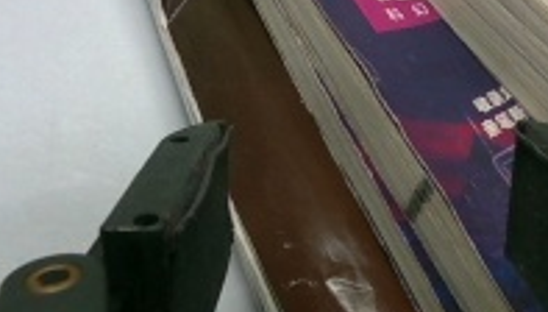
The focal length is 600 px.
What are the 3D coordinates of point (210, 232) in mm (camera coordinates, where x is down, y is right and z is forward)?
(10, -9, 84)

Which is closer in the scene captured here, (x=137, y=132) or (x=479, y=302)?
(x=479, y=302)

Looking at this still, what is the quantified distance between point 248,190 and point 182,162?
0.179 ft

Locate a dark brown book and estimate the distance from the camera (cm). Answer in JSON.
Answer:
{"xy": [290, 207], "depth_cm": 13.9}

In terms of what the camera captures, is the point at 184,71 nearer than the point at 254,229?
No

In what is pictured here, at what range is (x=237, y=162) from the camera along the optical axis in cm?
14.4

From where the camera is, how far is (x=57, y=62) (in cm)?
16.4

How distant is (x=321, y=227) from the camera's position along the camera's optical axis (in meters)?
0.138

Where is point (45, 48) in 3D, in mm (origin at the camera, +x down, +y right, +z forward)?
(-29, -62, 167)

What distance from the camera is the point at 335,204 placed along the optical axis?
0.142m

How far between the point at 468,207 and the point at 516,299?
21 millimetres

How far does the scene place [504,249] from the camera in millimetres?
116

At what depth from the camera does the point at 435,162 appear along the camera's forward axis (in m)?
0.131

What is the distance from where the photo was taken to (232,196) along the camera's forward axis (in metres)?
0.138

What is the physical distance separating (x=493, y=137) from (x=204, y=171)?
3.24 inches

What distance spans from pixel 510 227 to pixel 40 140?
10.8 cm

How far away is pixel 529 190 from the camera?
0.289 feet

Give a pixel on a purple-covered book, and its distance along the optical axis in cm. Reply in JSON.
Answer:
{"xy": [413, 51], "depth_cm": 15.5}

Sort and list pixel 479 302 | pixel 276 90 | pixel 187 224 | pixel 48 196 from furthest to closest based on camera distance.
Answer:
pixel 276 90, pixel 48 196, pixel 479 302, pixel 187 224
